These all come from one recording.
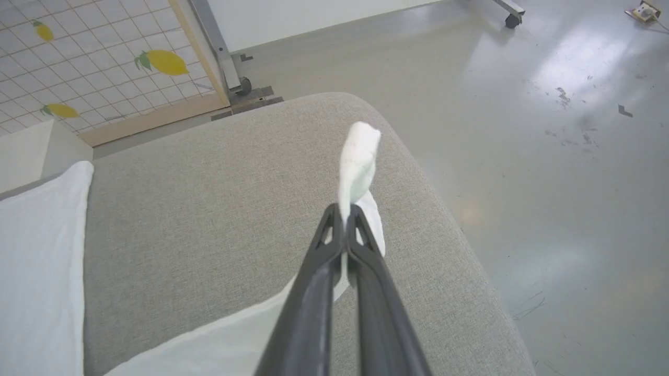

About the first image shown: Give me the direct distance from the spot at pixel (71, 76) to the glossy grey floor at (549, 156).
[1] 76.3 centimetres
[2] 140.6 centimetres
[2]
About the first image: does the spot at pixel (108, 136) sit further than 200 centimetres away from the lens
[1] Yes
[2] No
[2]
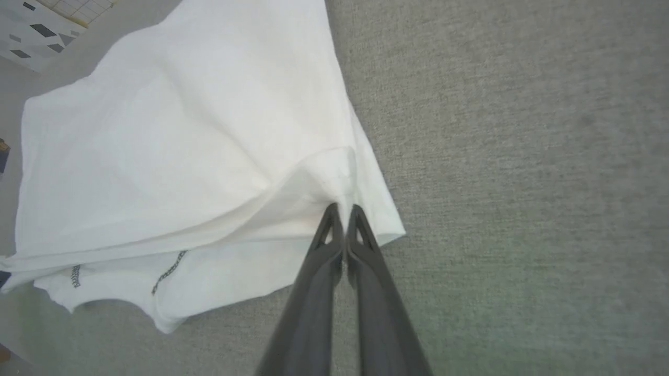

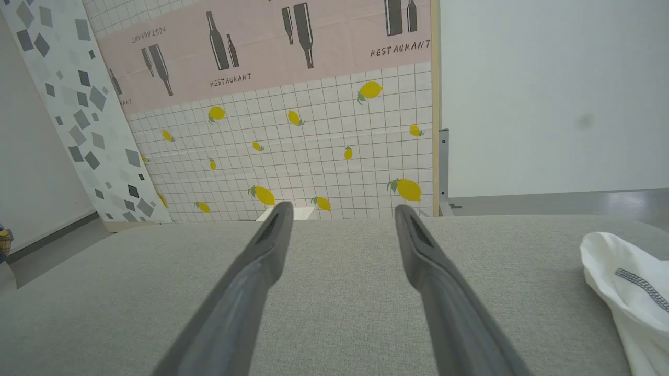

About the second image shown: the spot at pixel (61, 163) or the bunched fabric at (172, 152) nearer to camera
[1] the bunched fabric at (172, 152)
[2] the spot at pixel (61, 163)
[1]
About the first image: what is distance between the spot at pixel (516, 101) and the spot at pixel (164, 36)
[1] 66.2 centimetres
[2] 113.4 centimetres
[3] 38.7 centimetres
[2]
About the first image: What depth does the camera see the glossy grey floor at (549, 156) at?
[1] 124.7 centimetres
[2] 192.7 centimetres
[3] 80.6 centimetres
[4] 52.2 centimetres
[3]
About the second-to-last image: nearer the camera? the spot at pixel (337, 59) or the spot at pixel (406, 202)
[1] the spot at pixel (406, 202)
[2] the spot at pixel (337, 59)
[1]
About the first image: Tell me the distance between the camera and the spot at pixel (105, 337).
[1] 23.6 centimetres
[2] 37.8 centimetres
[1]
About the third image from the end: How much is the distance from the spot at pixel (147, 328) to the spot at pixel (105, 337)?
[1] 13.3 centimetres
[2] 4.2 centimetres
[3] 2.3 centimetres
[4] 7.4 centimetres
[2]
